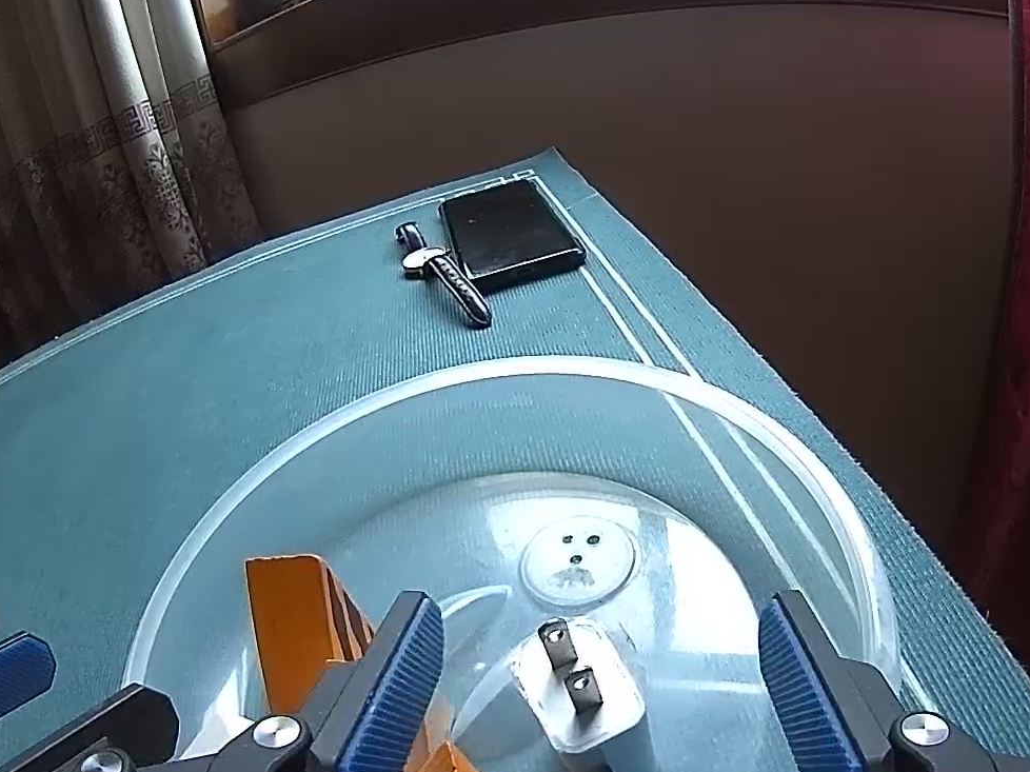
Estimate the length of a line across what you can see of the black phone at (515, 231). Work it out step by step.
Physical size ≈ 7.3 cm
Opposite edges: (452, 249), (560, 220)
Size in pixels = √((560 - 452)² + (249 - 220)²) = 112 px
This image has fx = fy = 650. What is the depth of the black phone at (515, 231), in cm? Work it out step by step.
Depth = focal length × physical size / size in pixels = 650 × 7.3 / 112 = 42.4 cm
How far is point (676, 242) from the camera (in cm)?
70.4
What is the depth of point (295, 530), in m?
0.225
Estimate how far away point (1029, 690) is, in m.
0.146
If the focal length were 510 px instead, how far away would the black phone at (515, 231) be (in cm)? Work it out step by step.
Depth = focal length × physical size / size in pixels = 510 × 7.3 / 112 = 33.2 cm
